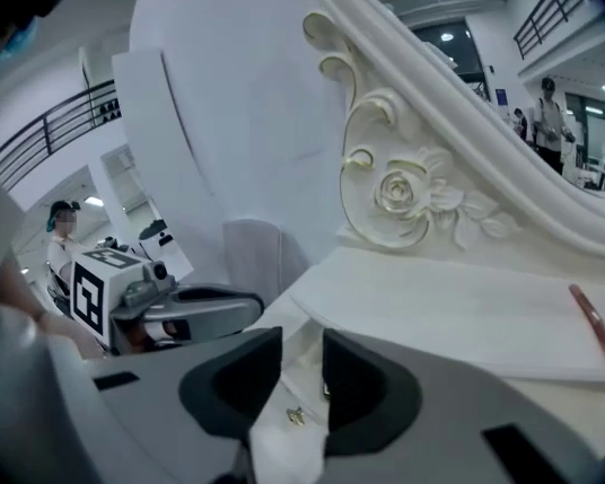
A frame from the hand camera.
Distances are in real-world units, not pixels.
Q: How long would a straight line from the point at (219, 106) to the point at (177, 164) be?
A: The segment joining the point at (219, 106) and the point at (177, 164) has a length of 40.6 cm.
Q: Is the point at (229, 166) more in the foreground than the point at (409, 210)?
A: No.
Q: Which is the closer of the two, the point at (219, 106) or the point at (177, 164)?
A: Weighing the point at (219, 106) against the point at (177, 164) for camera distance, the nearer is the point at (219, 106).
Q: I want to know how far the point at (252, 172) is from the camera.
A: The camera is separated from the point at (252, 172) by 43.0 cm.
